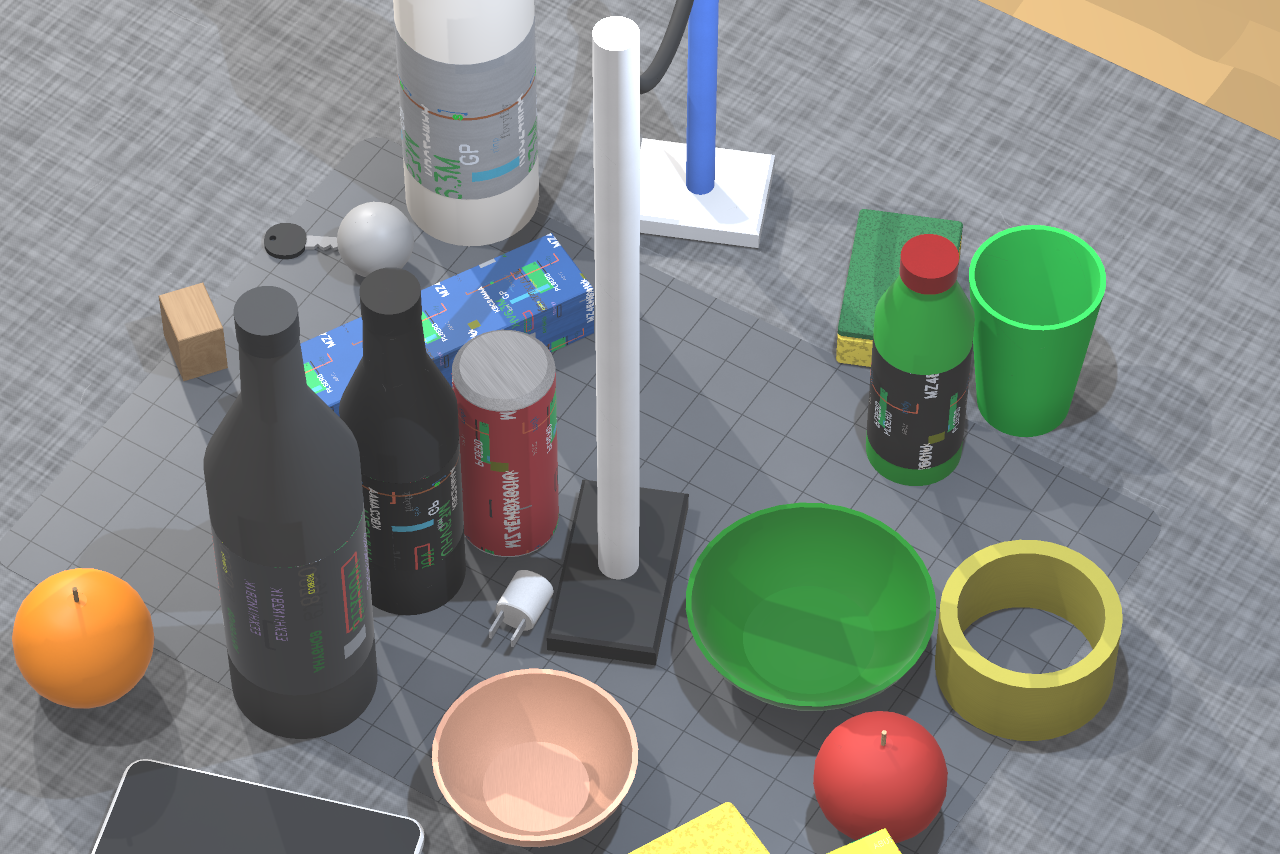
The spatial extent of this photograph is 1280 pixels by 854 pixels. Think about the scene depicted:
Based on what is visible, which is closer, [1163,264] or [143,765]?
[143,765]

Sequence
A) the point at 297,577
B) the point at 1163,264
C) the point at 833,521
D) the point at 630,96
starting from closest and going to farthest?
the point at 630,96, the point at 297,577, the point at 833,521, the point at 1163,264

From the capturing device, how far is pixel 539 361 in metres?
2.200

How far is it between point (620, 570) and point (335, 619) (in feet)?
0.591

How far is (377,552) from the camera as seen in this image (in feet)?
7.310

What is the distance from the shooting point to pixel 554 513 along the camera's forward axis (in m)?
2.282

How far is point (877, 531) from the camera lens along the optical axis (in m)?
2.259

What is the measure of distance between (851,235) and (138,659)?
49.5 centimetres

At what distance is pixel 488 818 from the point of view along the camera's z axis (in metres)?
2.180

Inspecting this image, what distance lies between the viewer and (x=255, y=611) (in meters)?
2.136

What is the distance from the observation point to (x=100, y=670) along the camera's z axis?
2.187 meters

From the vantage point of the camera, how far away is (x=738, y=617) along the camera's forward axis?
2.258 meters

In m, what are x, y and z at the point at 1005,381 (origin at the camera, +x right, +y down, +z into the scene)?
(0.195, -0.024, 2.300)

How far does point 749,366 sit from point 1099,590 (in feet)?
0.856

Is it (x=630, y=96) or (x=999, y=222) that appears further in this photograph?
(x=999, y=222)

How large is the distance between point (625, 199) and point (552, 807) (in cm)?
34.4

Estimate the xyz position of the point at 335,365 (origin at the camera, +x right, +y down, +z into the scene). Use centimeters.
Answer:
(-16.4, -3.3, 231.9)
